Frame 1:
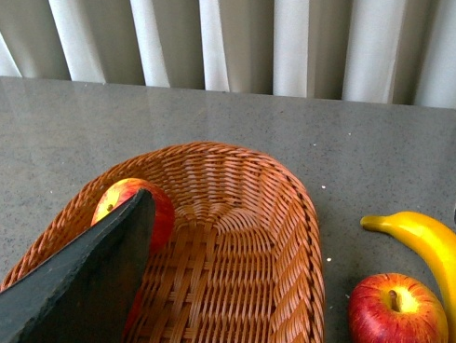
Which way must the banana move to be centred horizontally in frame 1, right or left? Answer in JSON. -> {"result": "left"}
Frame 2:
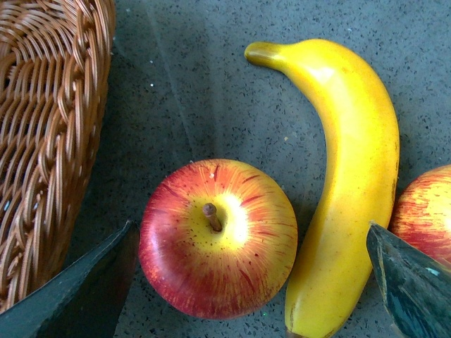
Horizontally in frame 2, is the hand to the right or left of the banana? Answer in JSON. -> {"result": "left"}
